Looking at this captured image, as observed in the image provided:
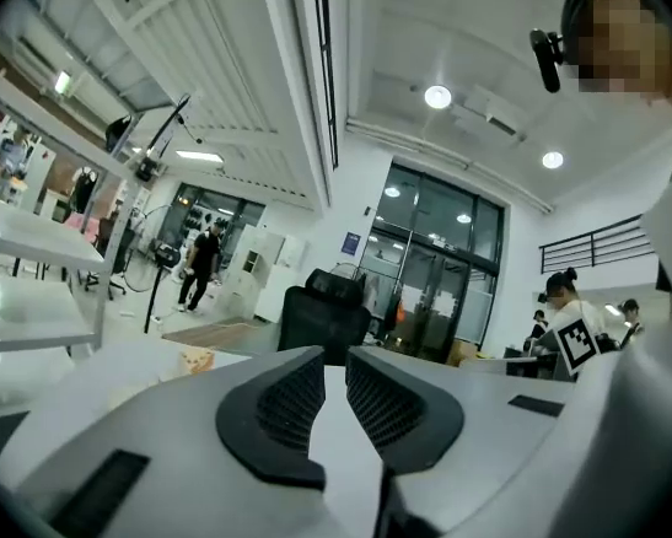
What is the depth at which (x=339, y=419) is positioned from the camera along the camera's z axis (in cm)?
40.3

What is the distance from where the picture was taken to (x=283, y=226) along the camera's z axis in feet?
13.43

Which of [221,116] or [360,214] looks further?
[360,214]

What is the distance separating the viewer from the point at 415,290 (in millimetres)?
4170

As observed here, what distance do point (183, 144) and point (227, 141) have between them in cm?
140.3

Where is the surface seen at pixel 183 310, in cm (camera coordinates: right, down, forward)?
(-262.2, 74.8, 264.1)

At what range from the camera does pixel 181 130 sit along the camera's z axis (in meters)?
2.26

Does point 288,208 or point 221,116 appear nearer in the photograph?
point 221,116

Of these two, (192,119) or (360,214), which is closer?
(192,119)

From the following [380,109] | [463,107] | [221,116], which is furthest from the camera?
[380,109]

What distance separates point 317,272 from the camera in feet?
3.75

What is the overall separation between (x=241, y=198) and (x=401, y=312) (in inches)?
193.62

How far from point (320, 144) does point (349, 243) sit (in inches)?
87.24

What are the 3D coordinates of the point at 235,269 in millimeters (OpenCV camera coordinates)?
(-2108, 32, 3593)

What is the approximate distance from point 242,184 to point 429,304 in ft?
18.25

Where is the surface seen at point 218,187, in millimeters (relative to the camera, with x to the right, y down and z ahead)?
(-3252, -2212, 4281)

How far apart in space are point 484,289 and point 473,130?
4045 mm

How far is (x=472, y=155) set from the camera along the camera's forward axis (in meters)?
3.66

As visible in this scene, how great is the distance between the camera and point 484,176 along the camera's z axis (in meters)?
3.84

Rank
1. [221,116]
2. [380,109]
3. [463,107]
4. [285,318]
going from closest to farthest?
[285,318] < [221,116] < [463,107] < [380,109]

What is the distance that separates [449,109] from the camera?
9.651 ft

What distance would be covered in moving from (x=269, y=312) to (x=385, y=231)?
3149 mm

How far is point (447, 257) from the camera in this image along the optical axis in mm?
4255
